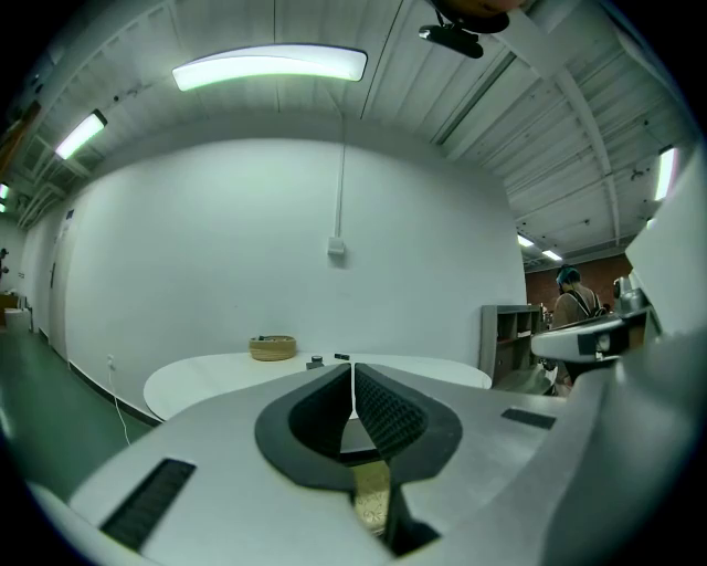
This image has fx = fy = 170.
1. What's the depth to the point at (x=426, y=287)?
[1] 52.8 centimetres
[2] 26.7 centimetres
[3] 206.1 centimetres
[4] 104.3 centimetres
4
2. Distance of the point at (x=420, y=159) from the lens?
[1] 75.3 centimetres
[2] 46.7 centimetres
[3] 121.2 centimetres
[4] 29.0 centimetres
3
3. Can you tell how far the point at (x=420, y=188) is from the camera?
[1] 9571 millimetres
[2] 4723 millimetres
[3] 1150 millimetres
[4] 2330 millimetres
3
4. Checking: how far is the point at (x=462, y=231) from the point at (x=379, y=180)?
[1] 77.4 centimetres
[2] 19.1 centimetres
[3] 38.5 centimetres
1
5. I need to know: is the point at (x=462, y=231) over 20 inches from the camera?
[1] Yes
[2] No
1
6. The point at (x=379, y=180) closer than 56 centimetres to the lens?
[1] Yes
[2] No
2
